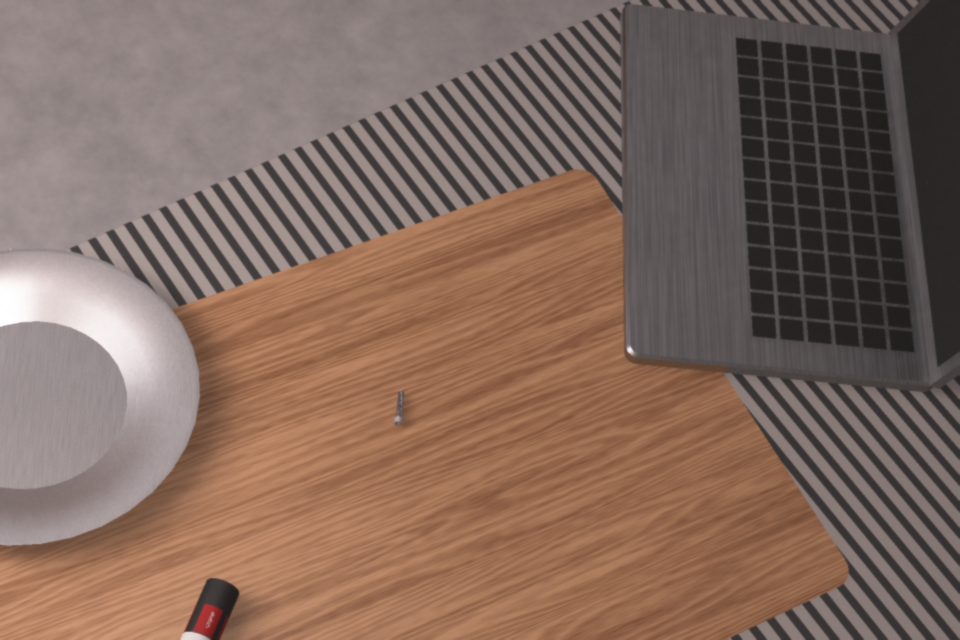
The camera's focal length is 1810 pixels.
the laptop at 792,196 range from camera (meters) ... 1.27
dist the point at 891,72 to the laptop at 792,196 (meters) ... 0.15
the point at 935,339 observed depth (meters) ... 1.21
